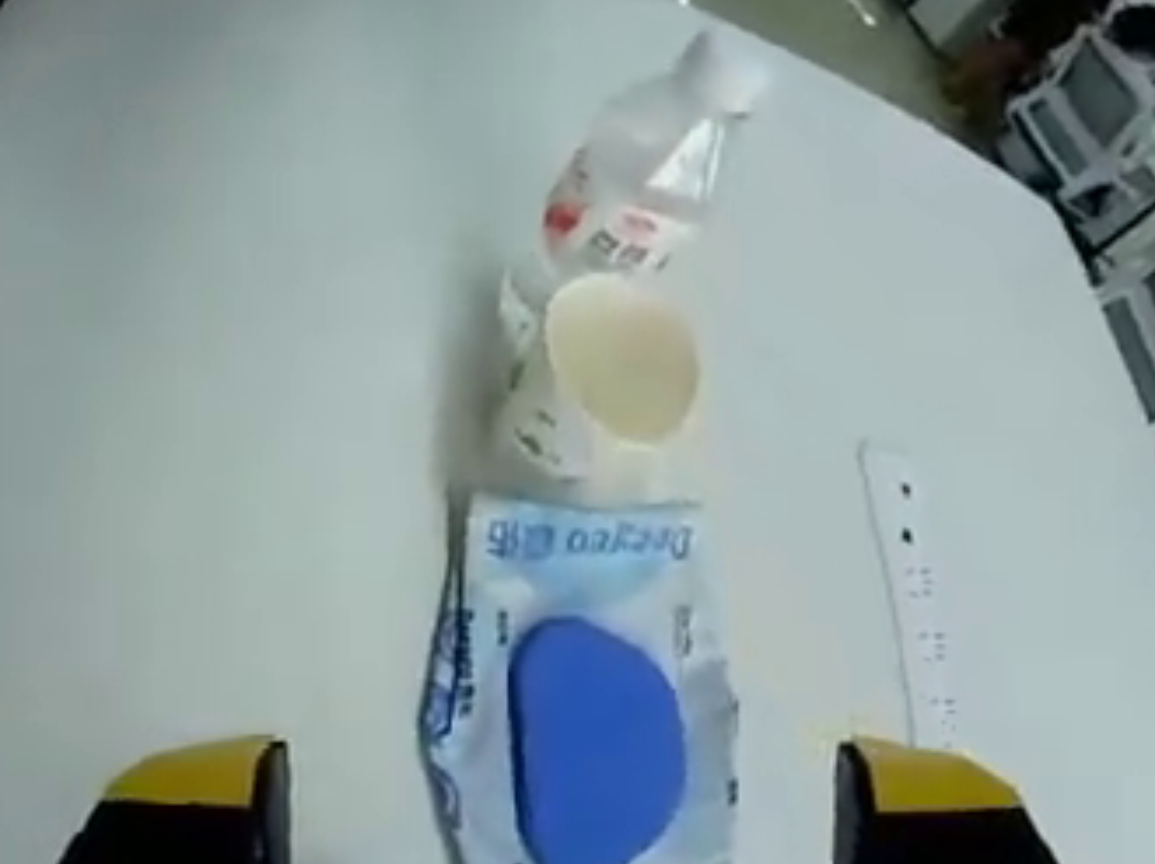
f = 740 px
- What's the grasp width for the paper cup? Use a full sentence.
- The real-world width of the paper cup is close to 6 cm.
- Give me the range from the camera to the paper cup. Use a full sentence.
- The paper cup has a depth from the camera of 27 cm.
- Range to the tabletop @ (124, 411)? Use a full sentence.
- The distance from the camera to the tabletop comes out to 27 cm.
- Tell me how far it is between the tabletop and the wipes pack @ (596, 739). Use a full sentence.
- The direct distance between the tabletop and the wipes pack works out to 23 cm.
